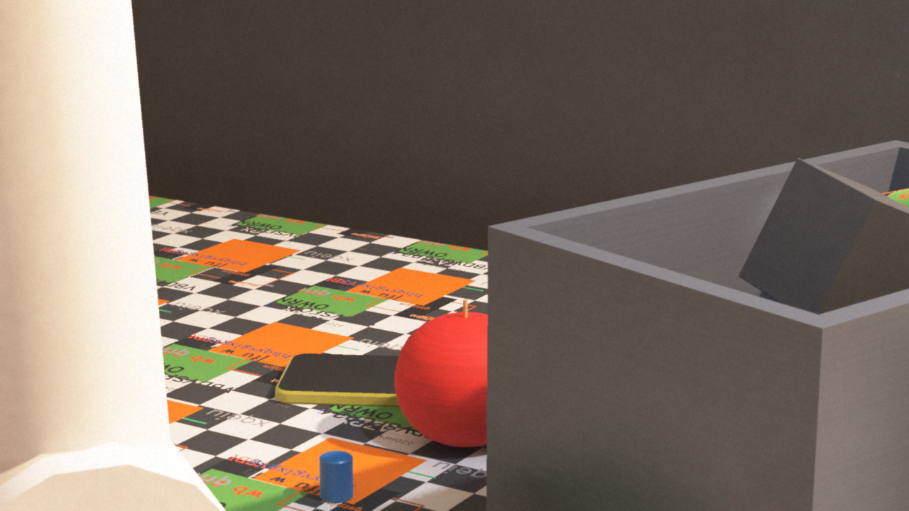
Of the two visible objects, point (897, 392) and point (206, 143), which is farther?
point (206, 143)

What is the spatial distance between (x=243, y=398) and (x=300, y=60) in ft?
1.774

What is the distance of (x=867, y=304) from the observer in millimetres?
761

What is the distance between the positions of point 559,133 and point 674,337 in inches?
28.56

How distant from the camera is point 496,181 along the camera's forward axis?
1.551 m

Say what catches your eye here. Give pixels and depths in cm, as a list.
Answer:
- block (829, 243): 87.5 cm

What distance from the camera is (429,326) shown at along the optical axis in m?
1.061

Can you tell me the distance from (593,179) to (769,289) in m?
0.612

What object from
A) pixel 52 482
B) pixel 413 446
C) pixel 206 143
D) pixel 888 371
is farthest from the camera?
pixel 206 143

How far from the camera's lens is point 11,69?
1.694 feet

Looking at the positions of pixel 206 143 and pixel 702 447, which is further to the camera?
pixel 206 143

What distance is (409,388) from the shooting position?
104.8cm

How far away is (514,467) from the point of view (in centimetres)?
89.5

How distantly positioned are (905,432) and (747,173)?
23.6 centimetres

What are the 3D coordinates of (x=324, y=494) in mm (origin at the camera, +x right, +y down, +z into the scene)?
(-68, 126, 996)

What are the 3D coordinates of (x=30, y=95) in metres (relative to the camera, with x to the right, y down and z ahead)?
(-0.117, -0.044, 0.520)

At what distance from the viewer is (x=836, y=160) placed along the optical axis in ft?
3.327

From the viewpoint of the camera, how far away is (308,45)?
5.313 feet
